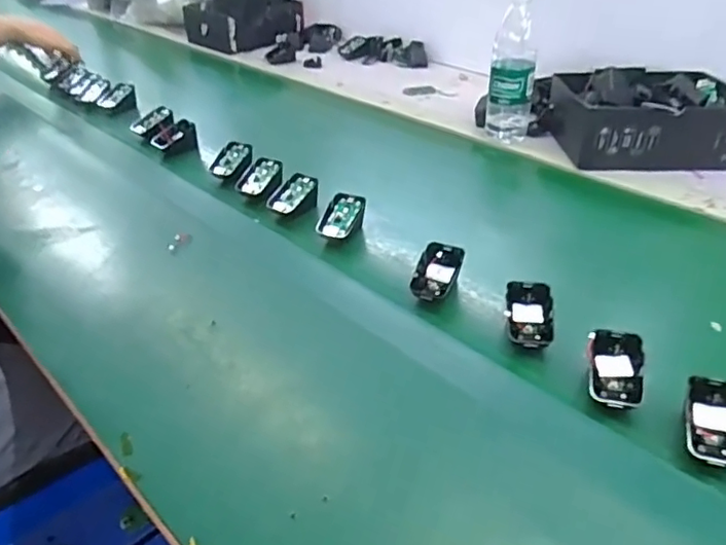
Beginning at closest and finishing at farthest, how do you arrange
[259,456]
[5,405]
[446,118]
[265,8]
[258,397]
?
[259,456] → [258,397] → [5,405] → [446,118] → [265,8]

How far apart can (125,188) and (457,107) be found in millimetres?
592

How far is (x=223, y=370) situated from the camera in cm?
55.9

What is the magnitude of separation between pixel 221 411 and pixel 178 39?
1342 mm

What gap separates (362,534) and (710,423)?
288 millimetres

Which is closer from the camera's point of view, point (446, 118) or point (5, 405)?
point (5, 405)

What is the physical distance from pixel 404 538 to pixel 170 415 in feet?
0.754

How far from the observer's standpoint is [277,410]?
519 millimetres

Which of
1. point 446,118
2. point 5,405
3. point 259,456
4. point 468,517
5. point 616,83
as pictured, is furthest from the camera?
point 446,118

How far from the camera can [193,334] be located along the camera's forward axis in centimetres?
59.5

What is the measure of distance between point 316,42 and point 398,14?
0.215 meters

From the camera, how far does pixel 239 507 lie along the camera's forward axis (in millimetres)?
443

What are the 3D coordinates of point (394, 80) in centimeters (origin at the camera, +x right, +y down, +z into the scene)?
(6.4, -39.0, 119.8)

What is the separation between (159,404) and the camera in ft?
1.730

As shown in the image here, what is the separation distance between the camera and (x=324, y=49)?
4.730ft

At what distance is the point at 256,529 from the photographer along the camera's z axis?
1.408ft

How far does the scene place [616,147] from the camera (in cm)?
82.9

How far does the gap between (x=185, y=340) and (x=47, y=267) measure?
11.23 inches

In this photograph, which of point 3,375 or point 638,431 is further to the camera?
point 3,375

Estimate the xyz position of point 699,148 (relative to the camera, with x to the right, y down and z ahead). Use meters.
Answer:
(0.474, -0.174, 0.828)

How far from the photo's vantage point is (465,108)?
1.076m

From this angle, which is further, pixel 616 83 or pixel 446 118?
pixel 446 118

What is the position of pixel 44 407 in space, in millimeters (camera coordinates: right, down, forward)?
(-360, 153, 667)
